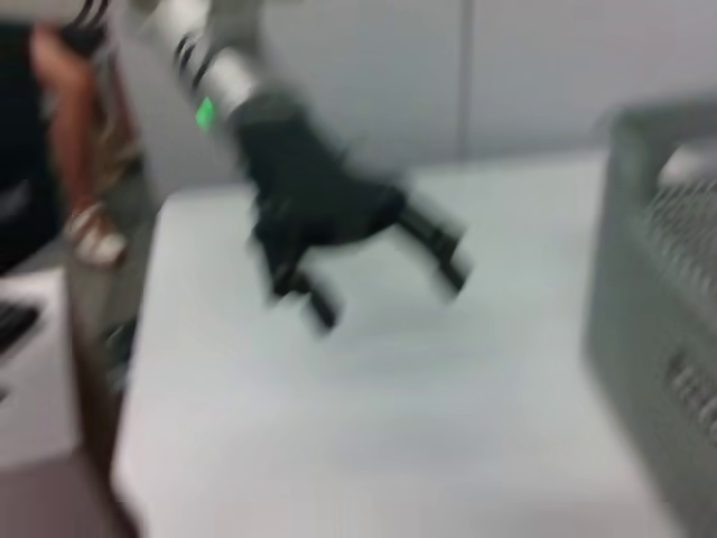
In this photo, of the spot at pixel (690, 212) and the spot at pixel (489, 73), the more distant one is the spot at pixel (489, 73).
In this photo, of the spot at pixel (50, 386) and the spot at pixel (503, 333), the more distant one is the spot at pixel (50, 386).
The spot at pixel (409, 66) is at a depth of 75.3 cm.
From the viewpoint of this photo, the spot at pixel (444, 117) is 79.0 cm away.
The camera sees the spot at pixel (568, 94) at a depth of 78.2 cm.
